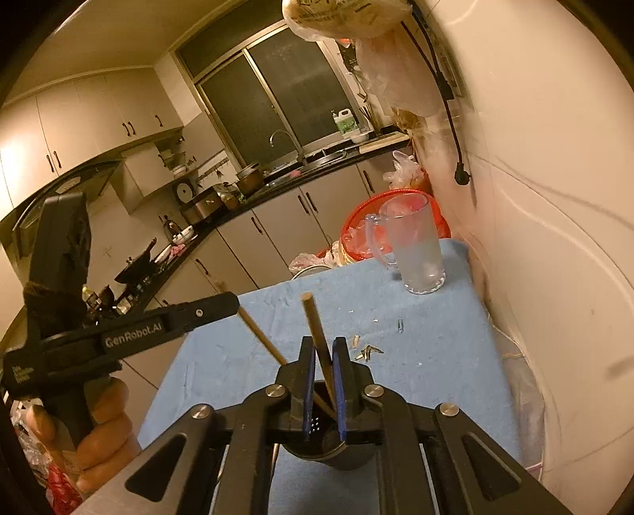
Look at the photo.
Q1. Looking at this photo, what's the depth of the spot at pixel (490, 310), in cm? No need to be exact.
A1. The camera is 55 cm from the spot at pixel (490, 310).

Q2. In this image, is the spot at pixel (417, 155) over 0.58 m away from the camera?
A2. Yes

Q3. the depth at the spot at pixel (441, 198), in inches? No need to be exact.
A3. I'd say 35 in.

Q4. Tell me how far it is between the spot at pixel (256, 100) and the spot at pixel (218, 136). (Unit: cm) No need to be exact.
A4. Roughly 45 cm.

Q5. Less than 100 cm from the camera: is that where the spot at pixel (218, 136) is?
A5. No

